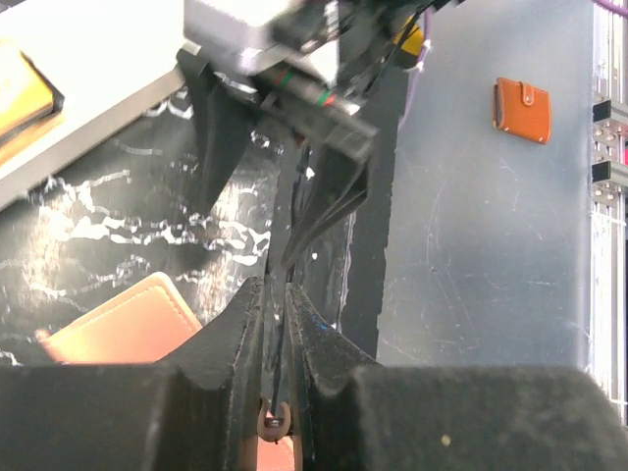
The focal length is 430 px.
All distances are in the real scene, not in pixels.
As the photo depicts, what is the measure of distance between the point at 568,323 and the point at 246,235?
20.39 inches

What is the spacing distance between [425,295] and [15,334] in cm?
45.0

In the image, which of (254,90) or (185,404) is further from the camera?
(254,90)

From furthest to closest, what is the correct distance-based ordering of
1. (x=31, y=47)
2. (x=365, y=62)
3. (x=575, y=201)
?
(x=575, y=201) → (x=31, y=47) → (x=365, y=62)

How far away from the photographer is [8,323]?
34.7 centimetres

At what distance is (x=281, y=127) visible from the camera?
0.277 meters

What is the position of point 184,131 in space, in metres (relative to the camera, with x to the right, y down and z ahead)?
(-0.137, -0.109, 0.439)

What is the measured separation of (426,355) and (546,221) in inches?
11.84

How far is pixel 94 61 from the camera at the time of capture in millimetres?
397

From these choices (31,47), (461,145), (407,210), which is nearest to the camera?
(31,47)

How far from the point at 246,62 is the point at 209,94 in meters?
0.082

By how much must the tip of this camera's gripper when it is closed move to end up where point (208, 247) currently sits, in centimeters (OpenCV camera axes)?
(-9.6, -0.6, 28.6)

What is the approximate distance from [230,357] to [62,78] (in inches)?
16.26

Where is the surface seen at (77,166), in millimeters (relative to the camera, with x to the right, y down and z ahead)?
(-227, -66, 387)

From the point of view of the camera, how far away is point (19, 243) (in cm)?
35.8

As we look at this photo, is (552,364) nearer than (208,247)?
No

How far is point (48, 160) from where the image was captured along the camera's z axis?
0.338 meters

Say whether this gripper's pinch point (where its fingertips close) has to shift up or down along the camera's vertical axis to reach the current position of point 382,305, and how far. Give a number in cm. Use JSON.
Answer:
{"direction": "down", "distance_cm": 6.5}

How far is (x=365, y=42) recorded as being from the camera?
242 mm

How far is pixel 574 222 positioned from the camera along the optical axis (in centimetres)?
69.9

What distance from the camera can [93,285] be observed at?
38.2 centimetres

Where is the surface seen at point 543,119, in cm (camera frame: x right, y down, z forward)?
(34.5, -17.6, 66.9)

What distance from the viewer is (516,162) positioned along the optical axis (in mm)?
655

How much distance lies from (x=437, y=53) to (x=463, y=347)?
40.6 cm

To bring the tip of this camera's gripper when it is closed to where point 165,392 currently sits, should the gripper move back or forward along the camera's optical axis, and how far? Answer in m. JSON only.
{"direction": "back", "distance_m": 0.117}

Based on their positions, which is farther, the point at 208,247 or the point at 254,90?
the point at 208,247

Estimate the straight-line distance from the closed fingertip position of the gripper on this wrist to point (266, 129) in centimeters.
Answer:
17.5
